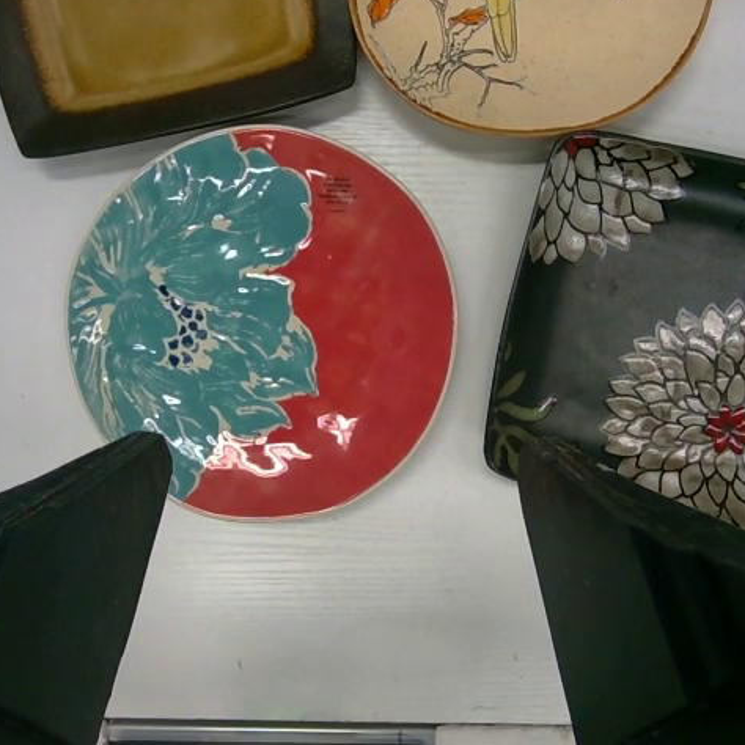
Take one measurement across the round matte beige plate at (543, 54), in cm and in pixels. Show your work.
True size ≈ 16.3 cm
Edge pixels: (373, 64), (684, 64)
Size in pixels = 684 − 373 = 311 px
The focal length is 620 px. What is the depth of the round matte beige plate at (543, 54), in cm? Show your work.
Distance from the camera = focal length × true size ÷ size in pixels = 620 × 16.3 ÷ 311 = 32.5 cm
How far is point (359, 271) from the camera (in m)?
0.339
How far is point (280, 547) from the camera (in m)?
0.365
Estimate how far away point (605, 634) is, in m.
0.100
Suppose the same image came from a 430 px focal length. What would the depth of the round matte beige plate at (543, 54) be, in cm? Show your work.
Distance from the camera = focal length × true size ÷ size in pixels = 430 × 16.3 ÷ 311 = 22.5 cm
